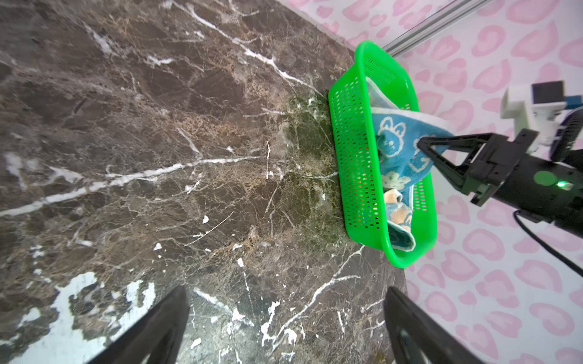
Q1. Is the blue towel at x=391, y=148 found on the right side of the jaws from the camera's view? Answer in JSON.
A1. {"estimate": true}

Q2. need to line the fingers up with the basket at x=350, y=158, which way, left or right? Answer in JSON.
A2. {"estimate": "right"}

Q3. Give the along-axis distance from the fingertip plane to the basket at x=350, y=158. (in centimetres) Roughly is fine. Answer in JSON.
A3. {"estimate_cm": 29}

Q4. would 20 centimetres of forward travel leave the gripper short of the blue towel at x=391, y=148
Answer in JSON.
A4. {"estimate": true}

